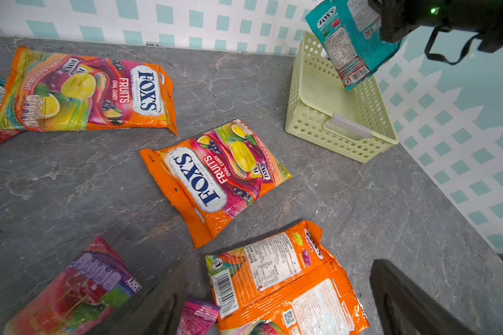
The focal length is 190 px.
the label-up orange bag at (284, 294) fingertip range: 14.1 centimeters
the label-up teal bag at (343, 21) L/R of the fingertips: right
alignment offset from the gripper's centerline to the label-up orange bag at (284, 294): right by 0.8 centimeters, down by 12.5 centimeters
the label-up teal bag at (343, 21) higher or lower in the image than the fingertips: higher
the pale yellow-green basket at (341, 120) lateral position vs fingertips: right by 10.9 centimeters
